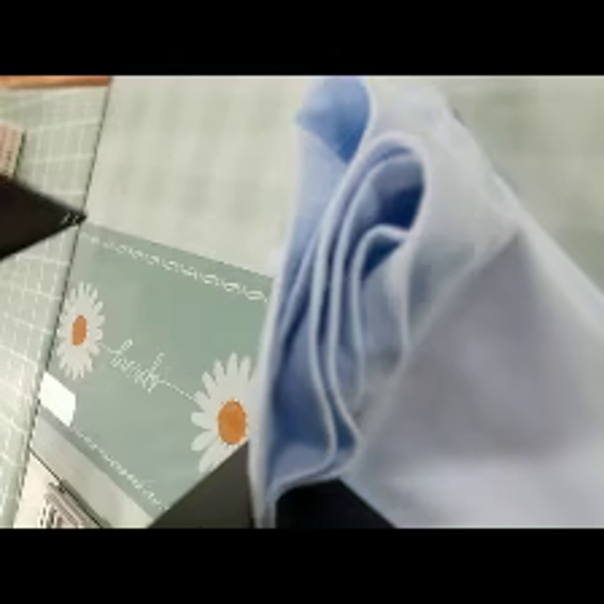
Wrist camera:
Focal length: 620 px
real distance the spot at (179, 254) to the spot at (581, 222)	0.398 m
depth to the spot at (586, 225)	0.356 m
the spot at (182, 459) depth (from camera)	0.609 m
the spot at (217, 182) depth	0.614 m
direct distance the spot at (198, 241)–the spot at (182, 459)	0.219 m
